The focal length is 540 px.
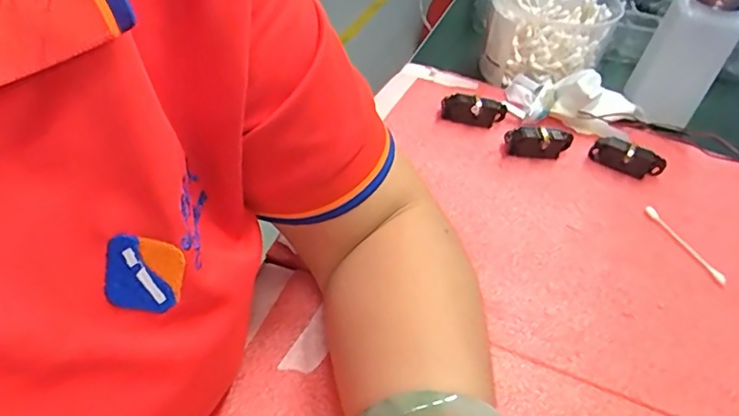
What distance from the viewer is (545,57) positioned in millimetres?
481

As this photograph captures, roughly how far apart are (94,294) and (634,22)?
1.875 ft

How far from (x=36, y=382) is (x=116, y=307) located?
0.031m

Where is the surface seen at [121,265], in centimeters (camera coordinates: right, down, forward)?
(-8.4, 2.0, 18.1)

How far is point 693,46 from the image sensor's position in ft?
1.455

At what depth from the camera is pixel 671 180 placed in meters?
0.428

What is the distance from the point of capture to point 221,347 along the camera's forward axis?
213 millimetres

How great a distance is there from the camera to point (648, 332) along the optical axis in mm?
324

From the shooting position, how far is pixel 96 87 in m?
0.166

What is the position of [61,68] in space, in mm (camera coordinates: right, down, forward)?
(-92, -41, 161)

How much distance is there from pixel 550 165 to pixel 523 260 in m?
0.108

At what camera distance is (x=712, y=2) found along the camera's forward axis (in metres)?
0.424

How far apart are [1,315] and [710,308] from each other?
37.2cm

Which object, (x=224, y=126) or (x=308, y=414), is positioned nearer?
(x=224, y=126)

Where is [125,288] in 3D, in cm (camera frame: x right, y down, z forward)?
(-8.3, 2.8, 18.3)

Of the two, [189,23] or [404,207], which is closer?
[189,23]

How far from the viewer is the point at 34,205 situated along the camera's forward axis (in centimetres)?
16.3

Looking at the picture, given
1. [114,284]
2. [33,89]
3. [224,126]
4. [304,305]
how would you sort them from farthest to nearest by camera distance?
1. [304,305]
2. [224,126]
3. [114,284]
4. [33,89]

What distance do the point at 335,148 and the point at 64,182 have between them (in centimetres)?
11.2

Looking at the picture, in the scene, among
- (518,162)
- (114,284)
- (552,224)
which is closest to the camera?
(114,284)

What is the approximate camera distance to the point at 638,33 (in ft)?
1.807

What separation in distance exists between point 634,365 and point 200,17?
0.290m

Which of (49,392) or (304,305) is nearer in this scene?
(49,392)
